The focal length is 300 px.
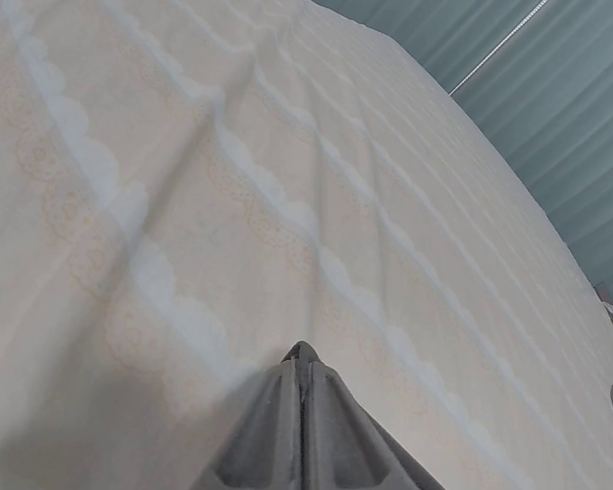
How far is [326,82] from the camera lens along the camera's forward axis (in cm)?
28.0

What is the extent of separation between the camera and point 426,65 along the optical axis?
4.146 ft

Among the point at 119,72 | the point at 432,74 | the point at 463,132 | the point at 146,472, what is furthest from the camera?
the point at 432,74

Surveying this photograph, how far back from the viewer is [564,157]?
1.13 meters

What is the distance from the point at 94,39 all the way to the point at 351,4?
64.84 inches

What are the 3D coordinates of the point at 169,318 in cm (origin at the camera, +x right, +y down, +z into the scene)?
(-4.6, 2.5, 9.6)

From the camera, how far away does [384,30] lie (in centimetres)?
127.5

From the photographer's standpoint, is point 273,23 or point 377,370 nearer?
point 377,370

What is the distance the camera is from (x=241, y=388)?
0.10m

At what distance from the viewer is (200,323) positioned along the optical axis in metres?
0.10

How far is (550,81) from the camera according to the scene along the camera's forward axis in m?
1.01

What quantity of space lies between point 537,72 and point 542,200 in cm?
61.4

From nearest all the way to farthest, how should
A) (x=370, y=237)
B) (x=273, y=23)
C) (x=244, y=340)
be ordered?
(x=244, y=340)
(x=370, y=237)
(x=273, y=23)

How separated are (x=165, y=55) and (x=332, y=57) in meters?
0.26

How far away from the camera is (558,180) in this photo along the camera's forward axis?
46.74 inches

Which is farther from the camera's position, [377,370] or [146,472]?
[377,370]

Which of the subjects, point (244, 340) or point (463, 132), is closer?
point (244, 340)

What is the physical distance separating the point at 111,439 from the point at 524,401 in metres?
0.28

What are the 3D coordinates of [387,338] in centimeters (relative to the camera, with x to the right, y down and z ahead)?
(4.1, 4.8, 15.2)

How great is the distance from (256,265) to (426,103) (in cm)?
60.8

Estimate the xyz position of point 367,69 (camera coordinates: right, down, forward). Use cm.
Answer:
(9.7, -27.4, 42.6)

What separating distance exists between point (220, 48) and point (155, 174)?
0.14 metres

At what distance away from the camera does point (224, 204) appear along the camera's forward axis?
0.13 meters
